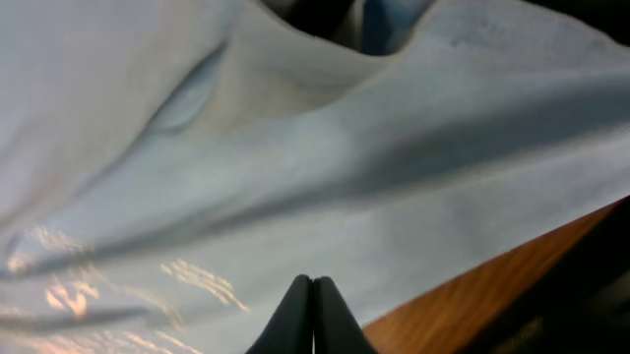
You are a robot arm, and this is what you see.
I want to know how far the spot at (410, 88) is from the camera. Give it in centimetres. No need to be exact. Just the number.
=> 12
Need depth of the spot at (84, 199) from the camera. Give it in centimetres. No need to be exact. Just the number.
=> 20
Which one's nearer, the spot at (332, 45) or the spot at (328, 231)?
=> spot at (332, 45)
